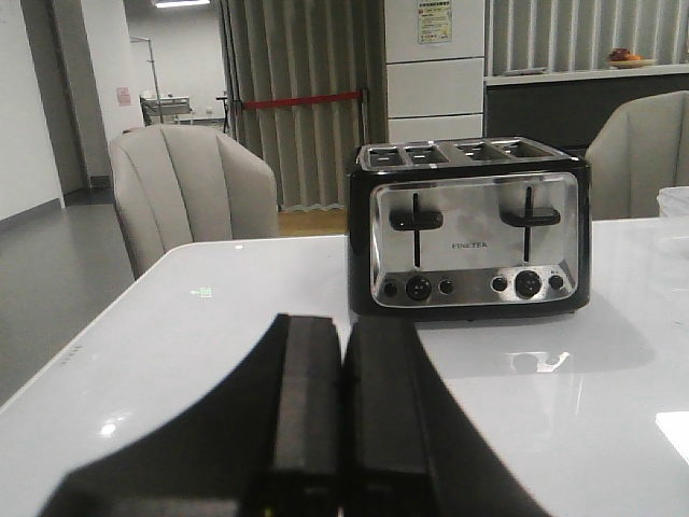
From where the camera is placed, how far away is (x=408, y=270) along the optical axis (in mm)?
567

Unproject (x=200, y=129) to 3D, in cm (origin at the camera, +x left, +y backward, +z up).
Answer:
(44.2, -161.8, 32.0)

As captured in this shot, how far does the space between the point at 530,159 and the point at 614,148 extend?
123.2 cm

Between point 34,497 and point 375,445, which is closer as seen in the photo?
point 375,445

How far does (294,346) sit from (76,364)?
0.537 m

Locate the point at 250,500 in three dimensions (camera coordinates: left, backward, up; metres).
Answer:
(0.011, -0.062, -0.031)

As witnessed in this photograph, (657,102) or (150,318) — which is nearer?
(150,318)

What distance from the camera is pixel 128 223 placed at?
55.29 inches

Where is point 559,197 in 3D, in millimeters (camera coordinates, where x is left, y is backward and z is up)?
(-217, -537, 37)

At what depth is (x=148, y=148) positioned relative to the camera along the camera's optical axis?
4.917 feet

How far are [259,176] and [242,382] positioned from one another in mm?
1538

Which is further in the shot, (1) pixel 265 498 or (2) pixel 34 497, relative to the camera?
(2) pixel 34 497

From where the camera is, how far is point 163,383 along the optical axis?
0.506m

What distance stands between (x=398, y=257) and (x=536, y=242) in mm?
144

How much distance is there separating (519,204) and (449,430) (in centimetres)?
49.1

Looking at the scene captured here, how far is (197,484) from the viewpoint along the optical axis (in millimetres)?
62

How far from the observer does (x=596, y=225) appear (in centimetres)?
89.2

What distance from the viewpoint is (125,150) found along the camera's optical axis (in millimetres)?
1455

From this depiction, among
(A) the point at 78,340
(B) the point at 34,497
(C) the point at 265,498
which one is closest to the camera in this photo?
(C) the point at 265,498

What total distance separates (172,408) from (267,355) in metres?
0.413

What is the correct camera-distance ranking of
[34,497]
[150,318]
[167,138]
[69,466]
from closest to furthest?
[34,497] → [69,466] → [150,318] → [167,138]

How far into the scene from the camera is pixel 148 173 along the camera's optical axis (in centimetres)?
148.3

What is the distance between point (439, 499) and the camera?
0.067 meters
